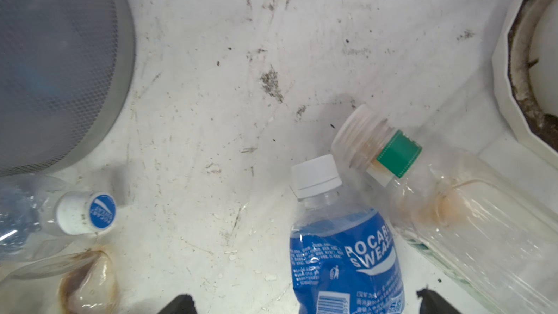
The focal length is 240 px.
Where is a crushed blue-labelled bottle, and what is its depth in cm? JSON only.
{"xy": [350, 278], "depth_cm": 13.5}
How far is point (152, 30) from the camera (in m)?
0.213
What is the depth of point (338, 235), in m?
0.140
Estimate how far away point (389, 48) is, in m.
0.188
